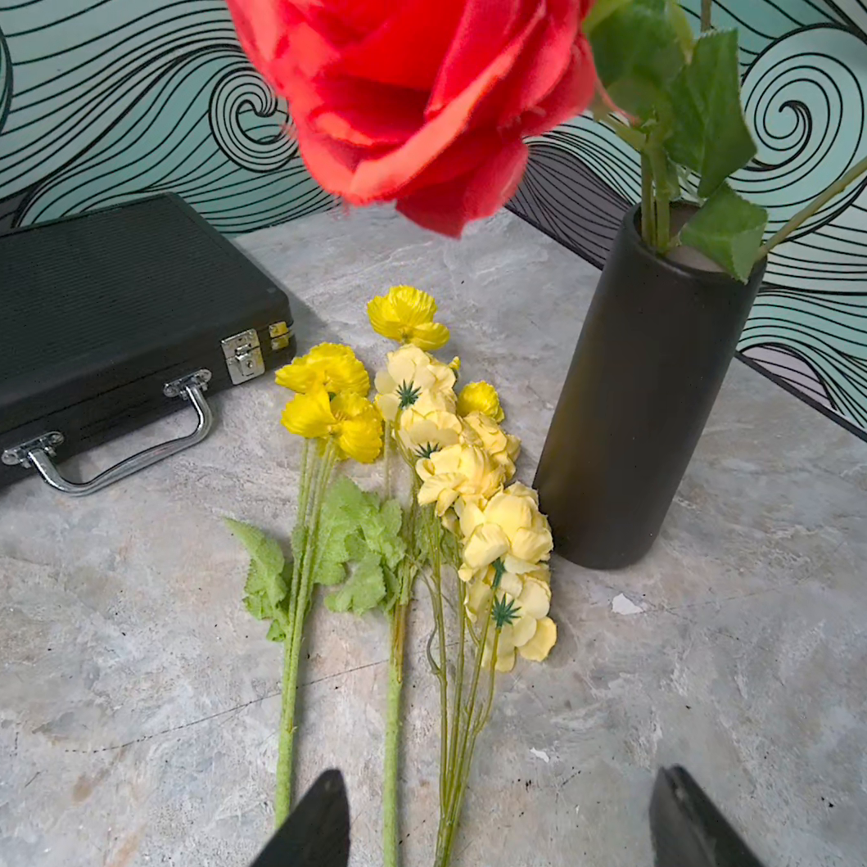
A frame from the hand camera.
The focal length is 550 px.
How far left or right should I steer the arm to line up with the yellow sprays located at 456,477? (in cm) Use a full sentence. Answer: The lateral offset of the yellow sprays located at 456,477 from the gripper fingertips is 2.5 centimeters left.
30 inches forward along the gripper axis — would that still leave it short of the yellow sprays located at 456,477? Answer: No.
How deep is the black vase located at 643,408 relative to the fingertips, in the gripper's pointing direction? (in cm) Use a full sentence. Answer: Projected onto the approach axis, the distance from the fingertips to the black vase located at 643,408 comes to 22.5 centimeters.
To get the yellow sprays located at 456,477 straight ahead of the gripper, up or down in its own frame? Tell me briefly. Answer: Shift down.
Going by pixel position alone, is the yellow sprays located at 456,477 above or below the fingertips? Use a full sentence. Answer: In the image, the yellow sprays located at 456,477 is above the fingertips.
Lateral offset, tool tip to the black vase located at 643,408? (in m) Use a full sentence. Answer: Taken left-right from the claw, the black vase located at 643,408 is located 0.081 meters right.
